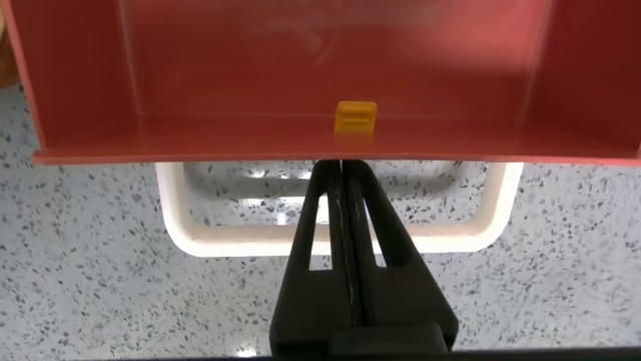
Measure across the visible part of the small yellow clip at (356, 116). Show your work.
Actual span: about 1.6 cm
Opposite edges: (336, 116), (376, 116)
Apparent span = 376 - 336 = 40 px
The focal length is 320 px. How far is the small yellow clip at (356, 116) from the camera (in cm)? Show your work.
Distance = focal length * actual span / apparent span = 320 * 1.6 / 40 = 12.8 cm
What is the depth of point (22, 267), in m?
0.174
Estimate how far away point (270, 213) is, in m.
0.176
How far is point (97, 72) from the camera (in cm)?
11.8
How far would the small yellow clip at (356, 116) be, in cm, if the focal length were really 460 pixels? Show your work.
Distance = focal length * actual span / apparent span = 460 * 1.6 / 40 = 18.4 cm
